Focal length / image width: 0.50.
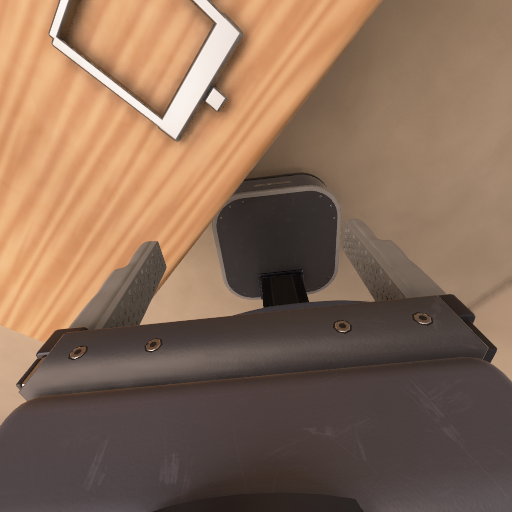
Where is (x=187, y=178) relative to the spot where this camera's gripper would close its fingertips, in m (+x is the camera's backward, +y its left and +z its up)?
(-0.198, 0.090, 0.098)

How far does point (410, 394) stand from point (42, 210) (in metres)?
0.475

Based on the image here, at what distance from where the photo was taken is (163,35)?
0.284 metres

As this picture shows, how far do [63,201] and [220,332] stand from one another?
0.408 m

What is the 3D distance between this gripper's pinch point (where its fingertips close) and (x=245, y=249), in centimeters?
86.3

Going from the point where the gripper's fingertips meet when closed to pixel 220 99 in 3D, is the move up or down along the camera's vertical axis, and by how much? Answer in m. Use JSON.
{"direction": "up", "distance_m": 0.170}

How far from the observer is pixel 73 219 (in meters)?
0.386

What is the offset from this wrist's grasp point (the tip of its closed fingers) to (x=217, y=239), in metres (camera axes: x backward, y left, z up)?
(-0.838, 0.142, 0.055)

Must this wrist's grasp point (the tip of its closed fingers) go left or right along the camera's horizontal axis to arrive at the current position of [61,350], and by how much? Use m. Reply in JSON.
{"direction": "left", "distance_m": 0.051}

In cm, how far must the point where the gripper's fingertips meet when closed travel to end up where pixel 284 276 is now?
91.5

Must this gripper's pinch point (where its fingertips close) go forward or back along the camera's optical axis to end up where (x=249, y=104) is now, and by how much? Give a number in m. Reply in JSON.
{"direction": "forward", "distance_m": 0.155}

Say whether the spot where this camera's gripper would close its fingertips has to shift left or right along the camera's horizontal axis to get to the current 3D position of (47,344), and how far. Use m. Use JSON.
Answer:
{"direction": "left", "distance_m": 0.067}

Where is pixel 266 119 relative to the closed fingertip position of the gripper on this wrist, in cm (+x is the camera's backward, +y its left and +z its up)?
(-16.4, -1.5, 16.1)

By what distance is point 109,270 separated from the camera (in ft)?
1.420

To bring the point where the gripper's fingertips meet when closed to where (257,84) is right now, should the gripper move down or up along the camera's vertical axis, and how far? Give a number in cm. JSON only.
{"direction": "up", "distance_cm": 19.2}

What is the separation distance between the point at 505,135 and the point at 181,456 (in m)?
1.547

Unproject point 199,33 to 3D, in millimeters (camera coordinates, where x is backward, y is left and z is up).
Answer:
(-284, 60, 237)

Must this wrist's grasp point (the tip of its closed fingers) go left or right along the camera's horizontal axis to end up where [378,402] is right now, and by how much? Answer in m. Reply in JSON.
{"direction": "right", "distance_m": 0.026}

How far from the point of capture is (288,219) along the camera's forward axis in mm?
968

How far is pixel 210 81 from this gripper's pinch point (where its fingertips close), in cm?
23.1
